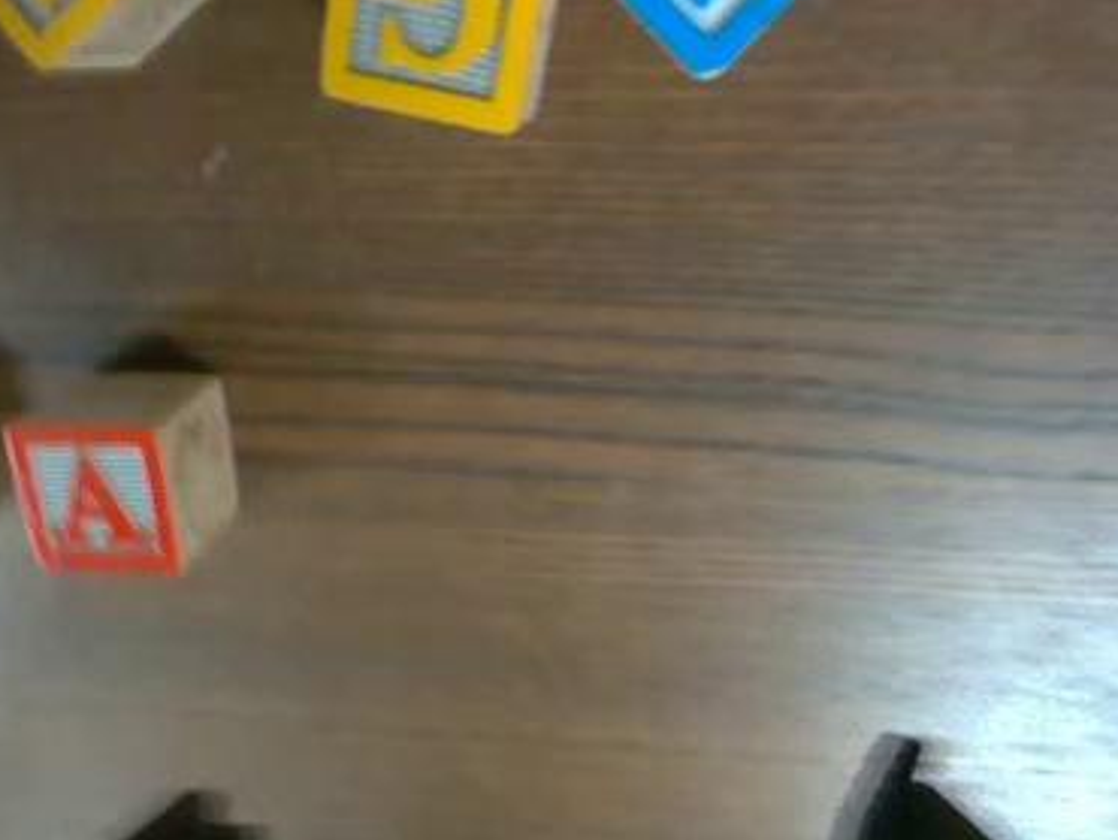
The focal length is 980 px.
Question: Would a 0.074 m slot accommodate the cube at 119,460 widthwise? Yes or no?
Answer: Yes.

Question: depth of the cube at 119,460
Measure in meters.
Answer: 0.178 m.

